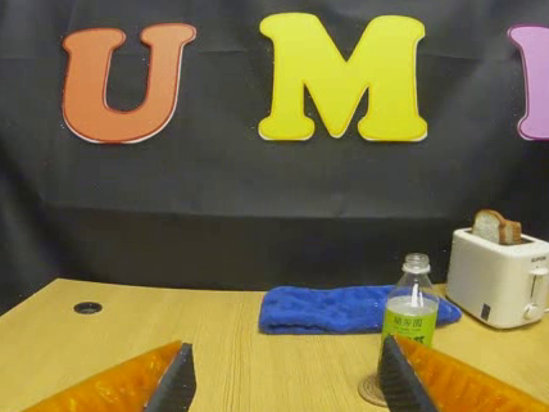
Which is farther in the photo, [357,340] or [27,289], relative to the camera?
[27,289]

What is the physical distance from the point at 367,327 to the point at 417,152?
0.401 m

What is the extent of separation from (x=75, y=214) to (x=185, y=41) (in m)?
0.479

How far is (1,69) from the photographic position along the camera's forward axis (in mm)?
765

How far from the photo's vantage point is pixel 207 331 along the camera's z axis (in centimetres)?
63.7

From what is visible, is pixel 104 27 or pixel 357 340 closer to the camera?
pixel 357 340

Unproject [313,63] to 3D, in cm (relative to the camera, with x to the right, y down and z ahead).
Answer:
(7.8, -32.4, 77.5)

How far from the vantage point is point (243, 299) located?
0.785 metres

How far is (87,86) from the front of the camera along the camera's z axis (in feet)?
2.600

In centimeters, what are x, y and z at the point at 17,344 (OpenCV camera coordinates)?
(-39.3, 24.9, 50.8)

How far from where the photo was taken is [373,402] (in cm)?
43.1

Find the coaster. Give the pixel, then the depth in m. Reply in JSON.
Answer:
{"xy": [370, 389], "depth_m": 0.460}

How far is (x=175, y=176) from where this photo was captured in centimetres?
79.3

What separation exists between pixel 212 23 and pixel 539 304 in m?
0.875

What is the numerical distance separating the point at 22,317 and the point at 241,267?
0.441 metres

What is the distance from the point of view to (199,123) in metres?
0.791

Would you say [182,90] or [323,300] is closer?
[323,300]

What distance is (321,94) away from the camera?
779mm
